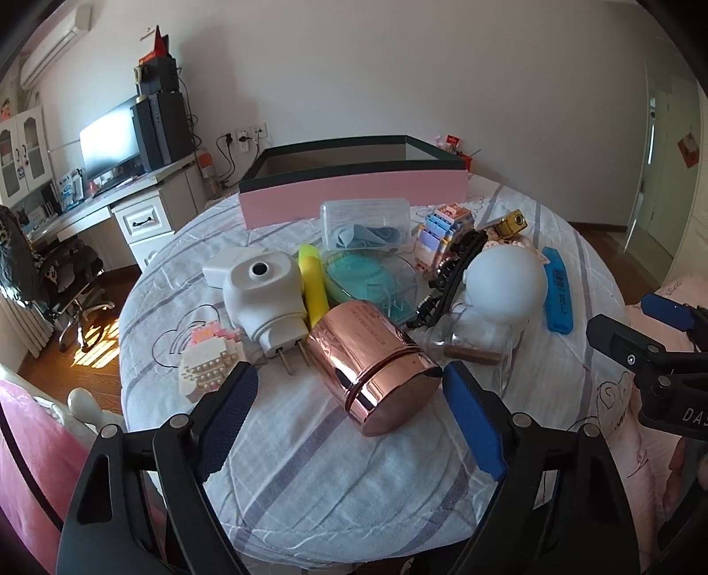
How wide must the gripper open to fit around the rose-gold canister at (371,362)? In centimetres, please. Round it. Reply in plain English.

The real-world width of the rose-gold canister at (371,362) is close to 4 cm.

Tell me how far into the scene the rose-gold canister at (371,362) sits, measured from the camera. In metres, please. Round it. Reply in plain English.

The distance from the camera to the rose-gold canister at (371,362) is 0.10 m.

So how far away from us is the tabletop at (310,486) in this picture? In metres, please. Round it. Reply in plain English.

The estimated depth of the tabletop at (310,486) from the camera is 0.10 m.

